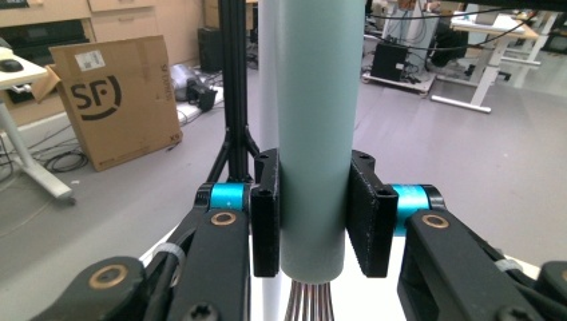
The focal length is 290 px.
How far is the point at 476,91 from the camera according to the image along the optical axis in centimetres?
253.1

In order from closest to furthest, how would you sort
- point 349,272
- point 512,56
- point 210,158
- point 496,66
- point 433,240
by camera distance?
point 433,240
point 349,272
point 210,158
point 496,66
point 512,56

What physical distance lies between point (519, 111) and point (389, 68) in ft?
3.97

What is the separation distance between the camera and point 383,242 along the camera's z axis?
72 mm

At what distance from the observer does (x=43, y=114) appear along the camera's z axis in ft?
6.69

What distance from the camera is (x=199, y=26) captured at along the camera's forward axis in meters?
3.04

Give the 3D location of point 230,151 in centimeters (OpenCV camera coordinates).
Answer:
(-25.4, -4.2, 139.5)

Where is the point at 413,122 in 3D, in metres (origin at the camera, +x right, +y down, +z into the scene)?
(1.028, -0.302, 2.287)

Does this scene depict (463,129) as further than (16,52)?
Yes

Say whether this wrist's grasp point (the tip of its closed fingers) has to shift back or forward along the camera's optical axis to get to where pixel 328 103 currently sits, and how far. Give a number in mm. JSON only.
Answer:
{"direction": "back", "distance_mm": 38}

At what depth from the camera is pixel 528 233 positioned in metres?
1.36

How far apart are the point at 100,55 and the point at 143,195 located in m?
0.70

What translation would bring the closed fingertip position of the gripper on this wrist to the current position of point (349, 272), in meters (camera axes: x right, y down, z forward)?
(0.092, 0.164, 0.332)

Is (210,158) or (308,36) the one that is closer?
(308,36)

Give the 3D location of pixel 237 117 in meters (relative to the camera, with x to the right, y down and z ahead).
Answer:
(-0.213, -0.201, 1.337)

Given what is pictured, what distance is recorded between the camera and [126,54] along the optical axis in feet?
4.69

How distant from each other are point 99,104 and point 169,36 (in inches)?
63.33

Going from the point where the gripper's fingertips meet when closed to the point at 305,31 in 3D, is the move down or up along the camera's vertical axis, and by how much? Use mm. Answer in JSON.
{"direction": "up", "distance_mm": 39}

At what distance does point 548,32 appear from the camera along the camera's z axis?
4.02 metres

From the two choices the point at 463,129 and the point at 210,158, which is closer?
the point at 210,158

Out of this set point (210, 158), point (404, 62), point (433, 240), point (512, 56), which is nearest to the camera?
point (433, 240)

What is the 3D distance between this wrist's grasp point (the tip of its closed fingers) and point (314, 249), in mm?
31

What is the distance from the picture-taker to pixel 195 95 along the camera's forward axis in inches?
87.72

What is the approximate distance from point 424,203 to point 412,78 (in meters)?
3.26

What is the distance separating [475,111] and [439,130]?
655 millimetres

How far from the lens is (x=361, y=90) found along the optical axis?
9.247ft

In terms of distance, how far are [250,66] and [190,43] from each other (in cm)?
65.9
